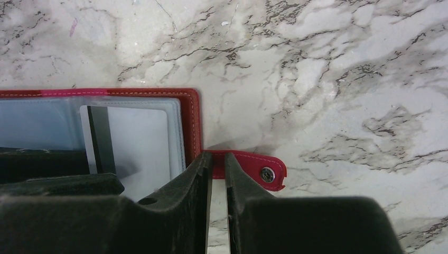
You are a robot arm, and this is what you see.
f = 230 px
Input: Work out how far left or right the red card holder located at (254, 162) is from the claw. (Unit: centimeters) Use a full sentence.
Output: With respect to the gripper tips, the lateral displacement of the red card holder located at (254, 162) is 2.4 centimeters right.
